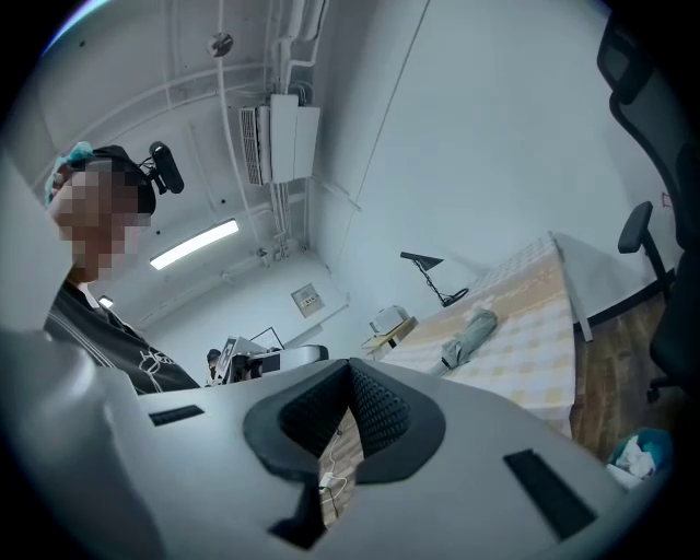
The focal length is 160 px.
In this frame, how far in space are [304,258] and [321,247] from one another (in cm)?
52.9

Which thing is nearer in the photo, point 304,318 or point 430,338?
point 430,338

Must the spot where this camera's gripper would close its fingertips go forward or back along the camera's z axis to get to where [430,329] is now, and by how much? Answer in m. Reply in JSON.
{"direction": "forward", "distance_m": 0.807}

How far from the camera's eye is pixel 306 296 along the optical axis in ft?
10.63

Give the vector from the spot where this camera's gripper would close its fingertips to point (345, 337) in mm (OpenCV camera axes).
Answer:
(-75, 1076, 3010)

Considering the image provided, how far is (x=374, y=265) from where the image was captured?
2.16 m

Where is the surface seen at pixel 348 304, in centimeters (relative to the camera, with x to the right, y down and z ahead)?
(-1.9, 52.5, 342.1)

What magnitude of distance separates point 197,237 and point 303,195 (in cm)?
172.7

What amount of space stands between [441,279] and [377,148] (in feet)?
4.35

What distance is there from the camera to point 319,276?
11.530 feet

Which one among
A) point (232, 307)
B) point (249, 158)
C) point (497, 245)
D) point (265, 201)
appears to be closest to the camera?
point (497, 245)

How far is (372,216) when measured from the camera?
1.76 metres

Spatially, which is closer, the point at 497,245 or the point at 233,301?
the point at 497,245

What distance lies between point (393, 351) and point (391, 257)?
3.615 feet

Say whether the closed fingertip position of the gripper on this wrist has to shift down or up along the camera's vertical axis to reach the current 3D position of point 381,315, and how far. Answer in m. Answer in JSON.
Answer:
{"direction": "down", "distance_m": 0.395}

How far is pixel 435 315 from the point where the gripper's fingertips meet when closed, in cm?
118.9

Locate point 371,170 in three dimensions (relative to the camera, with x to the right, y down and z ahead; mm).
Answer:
(215, -1070, 1436)

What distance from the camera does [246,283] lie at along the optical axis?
300.2cm

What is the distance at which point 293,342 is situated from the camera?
9.221 feet

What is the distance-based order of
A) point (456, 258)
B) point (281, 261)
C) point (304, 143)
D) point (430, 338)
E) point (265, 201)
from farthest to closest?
point (281, 261) → point (265, 201) → point (304, 143) → point (456, 258) → point (430, 338)

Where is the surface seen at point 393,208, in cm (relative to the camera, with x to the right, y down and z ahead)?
(41.9, -68.1, 147.9)

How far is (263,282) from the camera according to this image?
3.11 m

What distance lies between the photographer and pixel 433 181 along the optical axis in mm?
1039

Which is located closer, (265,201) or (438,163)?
(438,163)

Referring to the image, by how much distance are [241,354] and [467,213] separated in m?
1.36

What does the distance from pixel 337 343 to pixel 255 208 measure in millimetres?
2758

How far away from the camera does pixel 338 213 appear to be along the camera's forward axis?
224.6cm
